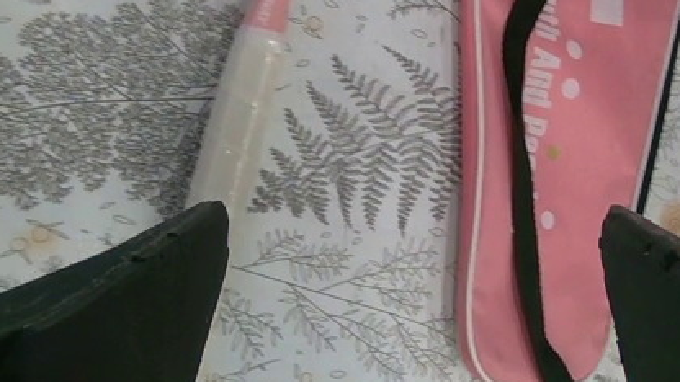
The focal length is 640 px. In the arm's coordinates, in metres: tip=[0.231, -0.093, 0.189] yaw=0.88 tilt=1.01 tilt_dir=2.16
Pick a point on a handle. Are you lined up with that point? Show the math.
Handle: pixel (228, 162)
Going straight down, the gripper lands at: (256, 197)
Offset right in the image ≈ -0.017 m
Offset up in the image ≈ 0.016 m
Image right, in the arm's axes = (cos(yaw), sin(yaw)) = (cos(0.88), sin(0.88)) = (0.637, 0.771)
Image up, in the arm's axes = (-sin(yaw), cos(yaw)) = (-0.771, 0.637)
Move = offset right × image right + offset up × image up = -0.017 × (0.637, 0.771) + 0.016 × (-0.771, 0.637) = (-0.023, -0.003) m
New position = tip + move = (0.231, -0.093) + (-0.023, -0.003) = (0.208, -0.096) m
Distance to move = √((-0.023)² + (-0.003)²) = 0.023 m
Lined up (within 0.02 m)? 0.023 ≥ 0.02, so no
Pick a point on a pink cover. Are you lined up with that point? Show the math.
Pink cover: pixel (602, 39)
Going straight down, the gripper lands at: (256, 197)
Offset right in the image ≈ 0.200 m
Offset up in the image ≈ 0.097 m
Image right, in the arm's axes = (cos(yaw), sin(yaw)) = (cos(0.88), sin(0.88)) = (0.637, 0.771)
Image up, in the arm's axes = (-sin(yaw), cos(yaw)) = (-0.771, 0.637)
Move = offset right × image right + offset up × image up = 0.200 × (0.637, 0.771) + 0.097 × (-0.771, 0.637) = (0.053, 0.216) m
New position = tip + move = (0.231, -0.093) + (0.053, 0.216) = (0.284, 0.123) m
Distance to move = √(0.053² + 0.216²) = 0.222 m
Lined up (within 0.02 m)? 0.222 ≥ 0.02, so no
